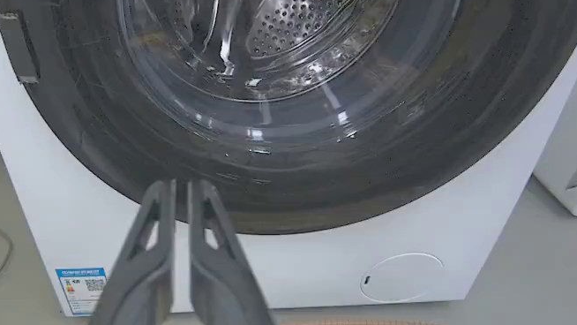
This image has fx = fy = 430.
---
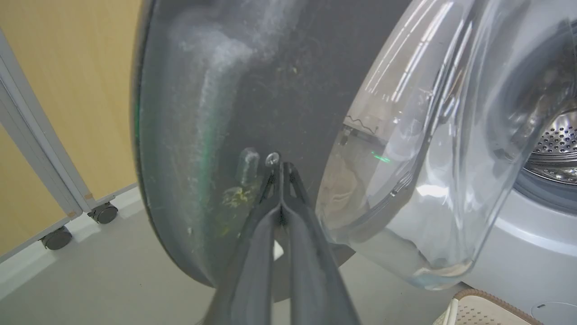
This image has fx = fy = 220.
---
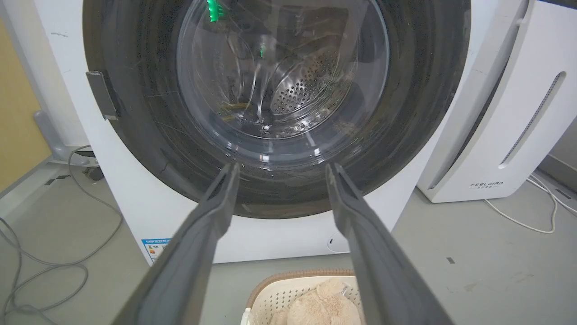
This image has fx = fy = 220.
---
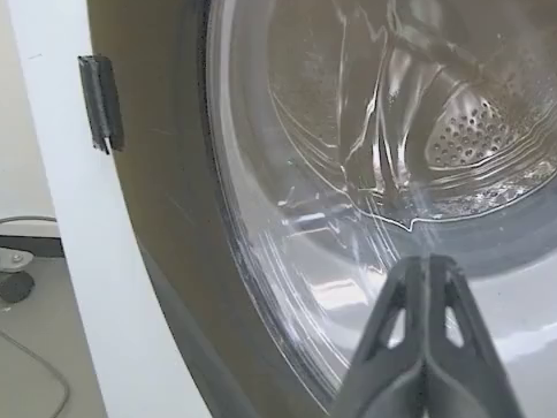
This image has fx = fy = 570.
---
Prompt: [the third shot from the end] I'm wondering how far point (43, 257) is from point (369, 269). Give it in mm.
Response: roughly 924 millimeters

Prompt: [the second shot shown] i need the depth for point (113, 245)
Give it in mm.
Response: roughly 634 millimeters

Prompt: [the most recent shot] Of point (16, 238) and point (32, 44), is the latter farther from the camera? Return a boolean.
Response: false

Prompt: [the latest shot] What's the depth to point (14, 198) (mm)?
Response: roughly 1145 millimeters

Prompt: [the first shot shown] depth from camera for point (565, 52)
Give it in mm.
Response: roughly 420 millimeters

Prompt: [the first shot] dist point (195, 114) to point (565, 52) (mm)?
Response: roughly 341 millimeters

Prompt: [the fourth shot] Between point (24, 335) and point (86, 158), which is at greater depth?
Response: point (24, 335)

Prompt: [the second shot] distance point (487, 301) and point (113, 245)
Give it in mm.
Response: roughly 925 millimeters

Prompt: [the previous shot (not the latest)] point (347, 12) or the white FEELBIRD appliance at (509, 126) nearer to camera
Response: point (347, 12)

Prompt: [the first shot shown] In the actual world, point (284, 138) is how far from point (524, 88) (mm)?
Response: roughly 225 millimeters

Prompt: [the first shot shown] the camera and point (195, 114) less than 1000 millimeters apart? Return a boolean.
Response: true

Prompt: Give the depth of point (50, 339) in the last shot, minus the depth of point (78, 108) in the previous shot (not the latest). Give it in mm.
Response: 670 millimeters

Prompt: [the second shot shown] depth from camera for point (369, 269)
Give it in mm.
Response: roughly 588 millimeters

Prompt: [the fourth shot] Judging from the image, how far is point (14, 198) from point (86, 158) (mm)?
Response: roughly 750 millimeters

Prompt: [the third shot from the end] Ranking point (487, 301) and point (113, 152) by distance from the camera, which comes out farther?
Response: point (113, 152)

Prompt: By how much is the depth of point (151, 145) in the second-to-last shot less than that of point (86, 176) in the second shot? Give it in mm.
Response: 282 millimeters

